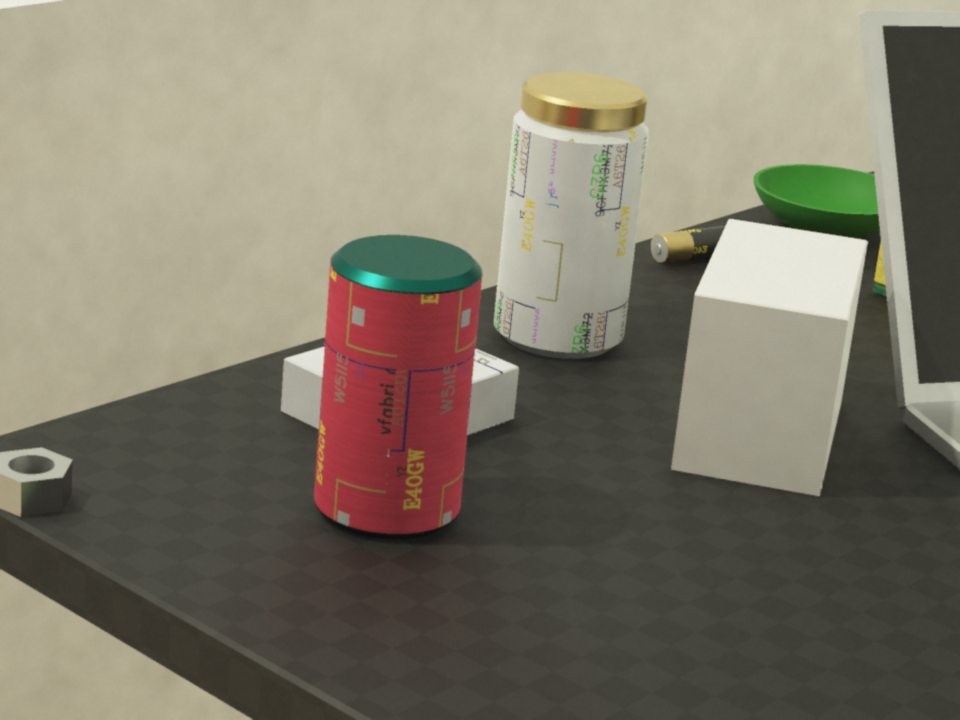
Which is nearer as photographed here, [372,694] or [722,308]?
[372,694]

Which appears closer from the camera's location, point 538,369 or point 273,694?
point 273,694

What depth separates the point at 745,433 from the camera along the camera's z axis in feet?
3.42

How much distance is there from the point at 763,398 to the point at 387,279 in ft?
0.70

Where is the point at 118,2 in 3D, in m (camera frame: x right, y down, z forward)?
(-0.226, -0.224, 1.371)

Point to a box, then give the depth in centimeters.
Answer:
[768,357], 102.8 centimeters

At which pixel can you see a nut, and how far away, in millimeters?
(34, 482), 949 millimeters

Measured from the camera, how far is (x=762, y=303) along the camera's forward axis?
1021 mm

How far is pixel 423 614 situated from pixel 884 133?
0.41 meters

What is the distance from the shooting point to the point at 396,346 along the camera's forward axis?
3.038 ft

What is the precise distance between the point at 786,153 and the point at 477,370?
3.318 feet

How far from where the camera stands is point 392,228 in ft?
5.38

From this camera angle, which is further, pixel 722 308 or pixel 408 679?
pixel 722 308

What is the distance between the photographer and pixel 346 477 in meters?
0.95

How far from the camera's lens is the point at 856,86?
208.7 cm

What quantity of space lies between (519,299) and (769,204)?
0.978 ft

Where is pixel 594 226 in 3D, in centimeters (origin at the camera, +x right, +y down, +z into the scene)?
(6.0, -7.0, 115.1)

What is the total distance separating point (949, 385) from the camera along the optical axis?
1.15 meters

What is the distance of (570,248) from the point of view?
1.15 metres
